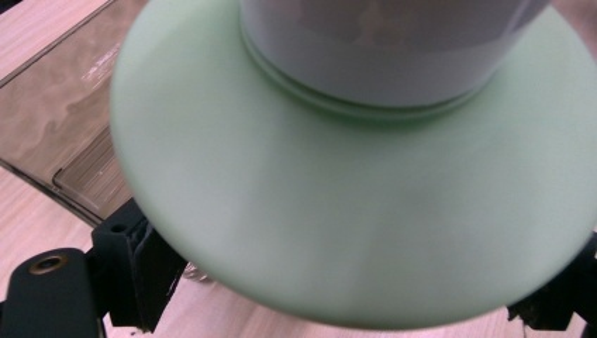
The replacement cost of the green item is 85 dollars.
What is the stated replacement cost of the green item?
85 dollars
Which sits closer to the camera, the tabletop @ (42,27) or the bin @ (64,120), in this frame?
bin
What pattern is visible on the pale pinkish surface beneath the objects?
Wood grain
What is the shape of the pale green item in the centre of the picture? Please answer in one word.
Round
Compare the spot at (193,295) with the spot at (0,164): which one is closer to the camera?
spot at (0,164)
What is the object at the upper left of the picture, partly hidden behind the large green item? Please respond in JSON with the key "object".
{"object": "transparent brownish plastic container"}
